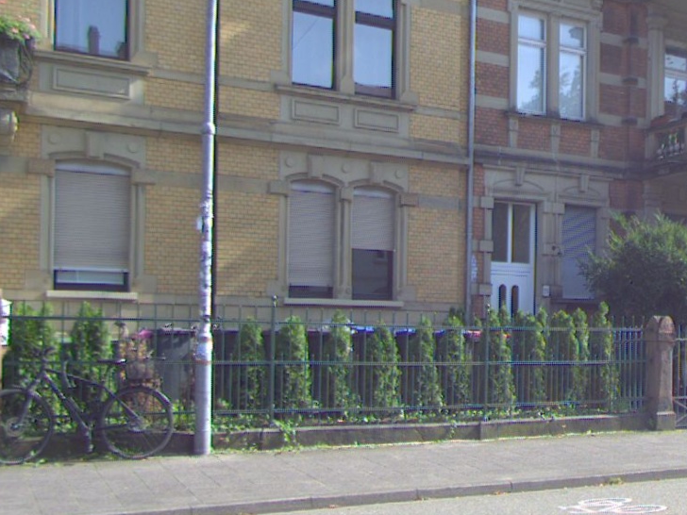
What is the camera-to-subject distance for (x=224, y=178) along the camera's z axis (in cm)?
1668

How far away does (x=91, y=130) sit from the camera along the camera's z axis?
632 inches

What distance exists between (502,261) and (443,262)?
1665 millimetres

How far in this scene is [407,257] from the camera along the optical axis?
17792 millimetres

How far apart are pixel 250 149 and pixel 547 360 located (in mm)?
6780

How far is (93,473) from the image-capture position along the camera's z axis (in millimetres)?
8998

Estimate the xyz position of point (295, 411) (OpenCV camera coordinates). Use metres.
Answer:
(-0.53, 1.74, 11.08)

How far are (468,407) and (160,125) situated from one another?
299 inches

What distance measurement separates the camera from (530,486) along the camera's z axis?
339 inches

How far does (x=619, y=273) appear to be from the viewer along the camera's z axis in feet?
53.5

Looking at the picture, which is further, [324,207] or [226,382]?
[324,207]

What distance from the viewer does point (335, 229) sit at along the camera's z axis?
56.9 ft

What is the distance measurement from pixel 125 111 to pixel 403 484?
972 cm

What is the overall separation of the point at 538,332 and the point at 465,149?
5011 mm

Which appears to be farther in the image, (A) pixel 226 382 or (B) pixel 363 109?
(B) pixel 363 109

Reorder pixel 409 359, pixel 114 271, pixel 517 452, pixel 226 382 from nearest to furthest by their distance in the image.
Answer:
pixel 517 452 < pixel 226 382 < pixel 409 359 < pixel 114 271

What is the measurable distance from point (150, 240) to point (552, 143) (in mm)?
8312

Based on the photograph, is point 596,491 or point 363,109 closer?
point 596,491

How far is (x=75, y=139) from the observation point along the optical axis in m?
16.0

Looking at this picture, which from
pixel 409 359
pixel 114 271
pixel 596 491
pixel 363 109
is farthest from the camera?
pixel 363 109

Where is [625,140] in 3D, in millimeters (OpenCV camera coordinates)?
(6142, -2501, 19805)

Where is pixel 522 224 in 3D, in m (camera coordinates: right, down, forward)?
(3.80, -0.69, 19.45)

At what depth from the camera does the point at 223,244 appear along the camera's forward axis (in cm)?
1659
